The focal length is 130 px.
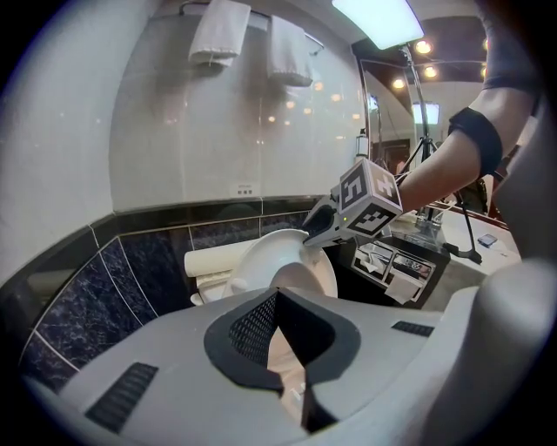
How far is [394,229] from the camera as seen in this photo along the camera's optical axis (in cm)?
44.0

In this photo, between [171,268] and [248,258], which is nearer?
[248,258]

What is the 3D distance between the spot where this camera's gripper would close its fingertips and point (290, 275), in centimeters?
18.6

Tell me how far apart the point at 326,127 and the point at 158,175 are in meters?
0.656

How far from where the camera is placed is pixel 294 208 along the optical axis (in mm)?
522

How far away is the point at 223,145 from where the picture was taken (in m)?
0.335

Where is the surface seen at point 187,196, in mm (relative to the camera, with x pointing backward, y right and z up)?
(-329, -247, 71)

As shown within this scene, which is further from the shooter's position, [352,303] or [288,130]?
[288,130]

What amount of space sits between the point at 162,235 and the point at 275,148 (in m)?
0.452

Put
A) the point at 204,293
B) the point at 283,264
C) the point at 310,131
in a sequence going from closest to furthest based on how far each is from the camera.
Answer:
the point at 283,264
the point at 204,293
the point at 310,131

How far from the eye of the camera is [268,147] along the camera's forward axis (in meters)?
0.402

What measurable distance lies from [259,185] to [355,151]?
0.610m

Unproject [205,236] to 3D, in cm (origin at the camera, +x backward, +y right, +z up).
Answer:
(-38.5, -21.8, -4.7)

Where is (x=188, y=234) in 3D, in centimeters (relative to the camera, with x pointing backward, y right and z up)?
(-35.6, -26.2, -4.0)

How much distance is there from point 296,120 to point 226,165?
0.311 m

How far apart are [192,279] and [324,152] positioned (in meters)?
0.726

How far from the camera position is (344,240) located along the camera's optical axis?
0.770 feet

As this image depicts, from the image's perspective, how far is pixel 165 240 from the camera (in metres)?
0.325

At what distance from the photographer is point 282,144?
42.2cm

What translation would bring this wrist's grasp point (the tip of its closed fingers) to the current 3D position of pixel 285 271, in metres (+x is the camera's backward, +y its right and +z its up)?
(-0.161, 0.013, -0.054)

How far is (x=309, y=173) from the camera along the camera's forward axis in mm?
514

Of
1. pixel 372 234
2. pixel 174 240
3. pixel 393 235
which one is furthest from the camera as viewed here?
pixel 393 235

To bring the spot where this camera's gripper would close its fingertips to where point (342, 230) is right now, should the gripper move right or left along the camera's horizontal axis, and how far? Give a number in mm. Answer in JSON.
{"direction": "right", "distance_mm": 105}

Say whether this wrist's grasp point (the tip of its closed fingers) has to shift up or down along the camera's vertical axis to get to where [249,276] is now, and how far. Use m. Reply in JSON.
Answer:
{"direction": "down", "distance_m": 0.056}

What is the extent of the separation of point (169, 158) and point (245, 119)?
0.250m

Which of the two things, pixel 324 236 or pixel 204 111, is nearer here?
pixel 324 236

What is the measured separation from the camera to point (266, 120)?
370 mm
